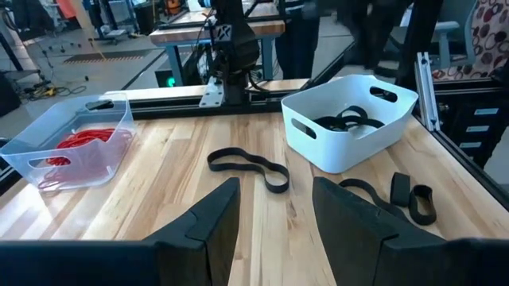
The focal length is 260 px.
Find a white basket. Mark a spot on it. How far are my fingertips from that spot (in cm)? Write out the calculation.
Where the fingertips would meet: pixel (280, 189), depth ~ 11.0 cm
White basket: pixel (336, 150), depth ~ 36.3 cm
Forward = object depth - fingertip depth = 36.3 - 11.0 = 25.3 cm
Right of the fingertips ~ 10.3 cm
Down from the fingertips ~ -1.1 cm
Straight-line distance = sqrt(forward**2 + right**2 + down**2) = sqrt(25.3**2 + 10.3**2 + (-1.1)**2) = 27.3 cm
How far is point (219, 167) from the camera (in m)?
0.416
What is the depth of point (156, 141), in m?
0.509
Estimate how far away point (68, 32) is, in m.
5.112
